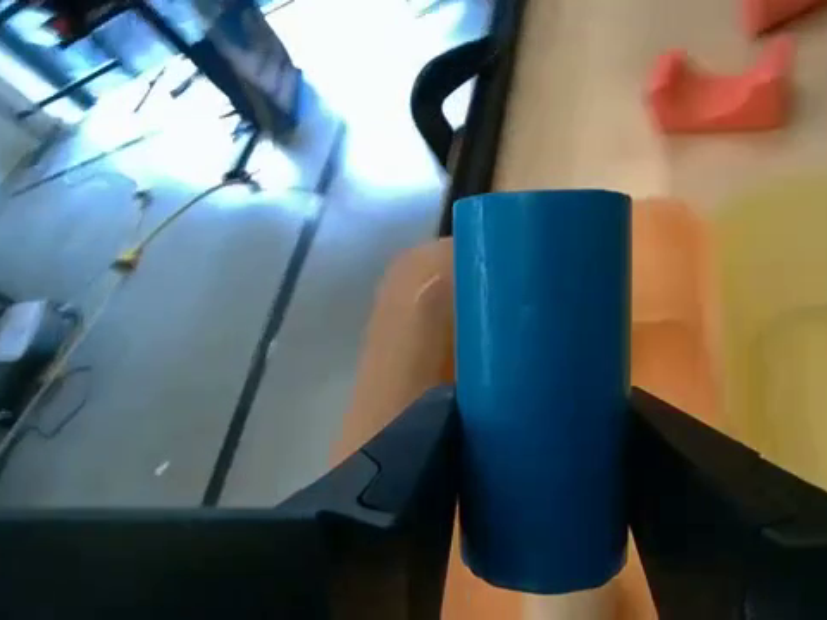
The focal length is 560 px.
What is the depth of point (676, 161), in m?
0.28
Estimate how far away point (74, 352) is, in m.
2.32
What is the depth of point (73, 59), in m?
3.41
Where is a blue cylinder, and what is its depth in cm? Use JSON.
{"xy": [541, 241], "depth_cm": 7.6}
